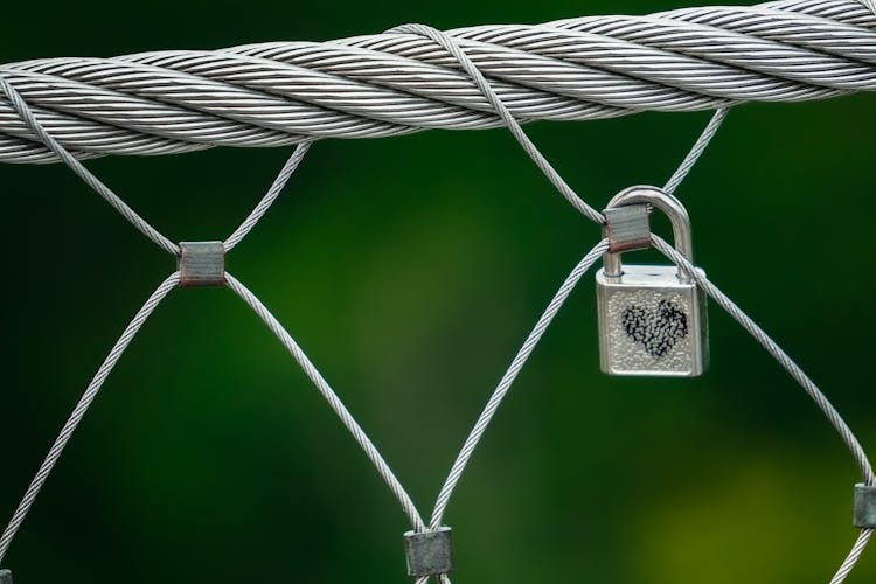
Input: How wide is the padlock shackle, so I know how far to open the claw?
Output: 17 mm
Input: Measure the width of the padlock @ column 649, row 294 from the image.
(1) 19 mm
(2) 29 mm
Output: 1
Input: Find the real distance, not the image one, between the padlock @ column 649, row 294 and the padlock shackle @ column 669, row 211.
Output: 16 mm
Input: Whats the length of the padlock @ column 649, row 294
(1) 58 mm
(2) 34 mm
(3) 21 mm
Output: 2
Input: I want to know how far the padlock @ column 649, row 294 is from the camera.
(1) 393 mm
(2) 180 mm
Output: 1
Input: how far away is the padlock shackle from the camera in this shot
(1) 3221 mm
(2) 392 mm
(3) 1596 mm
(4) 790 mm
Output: 2
